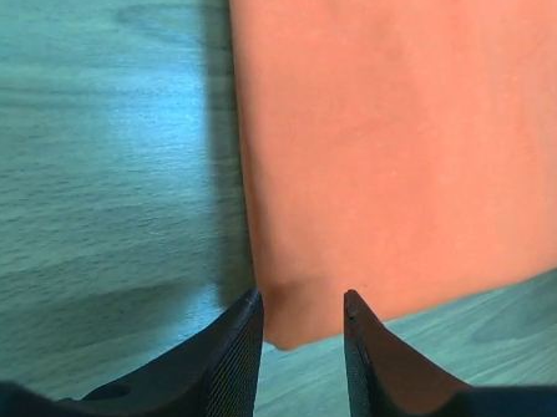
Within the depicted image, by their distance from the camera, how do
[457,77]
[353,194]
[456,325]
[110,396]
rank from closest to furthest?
[110,396] < [353,194] < [457,77] < [456,325]

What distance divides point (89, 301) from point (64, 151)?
44 millimetres

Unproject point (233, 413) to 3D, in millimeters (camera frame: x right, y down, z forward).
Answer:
(-9, 42, 99)

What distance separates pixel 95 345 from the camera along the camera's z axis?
5.93 inches

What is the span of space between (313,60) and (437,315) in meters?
0.139

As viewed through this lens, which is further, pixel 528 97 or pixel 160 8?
pixel 528 97

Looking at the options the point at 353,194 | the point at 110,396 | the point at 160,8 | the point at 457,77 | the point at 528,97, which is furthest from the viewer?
the point at 528,97

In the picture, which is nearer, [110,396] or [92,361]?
[110,396]

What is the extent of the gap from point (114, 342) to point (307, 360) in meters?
0.076

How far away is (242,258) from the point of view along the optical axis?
0.173 meters

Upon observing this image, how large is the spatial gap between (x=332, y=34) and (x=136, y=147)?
0.073 meters

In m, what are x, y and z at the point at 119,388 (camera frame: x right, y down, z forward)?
(-0.025, 0.028, 0.076)

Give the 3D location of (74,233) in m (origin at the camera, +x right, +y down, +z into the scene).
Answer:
(-0.058, 0.007, 0.144)

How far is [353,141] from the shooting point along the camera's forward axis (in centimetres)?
17.0

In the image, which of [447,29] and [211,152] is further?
[447,29]

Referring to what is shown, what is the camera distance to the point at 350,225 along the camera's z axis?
171 millimetres

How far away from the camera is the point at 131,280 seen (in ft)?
0.505

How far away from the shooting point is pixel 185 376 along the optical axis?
82 millimetres

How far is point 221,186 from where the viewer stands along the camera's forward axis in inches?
6.53

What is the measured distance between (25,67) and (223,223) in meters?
0.071

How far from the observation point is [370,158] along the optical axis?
174 mm

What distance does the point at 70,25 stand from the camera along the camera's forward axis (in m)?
0.139

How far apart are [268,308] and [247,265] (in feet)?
0.068
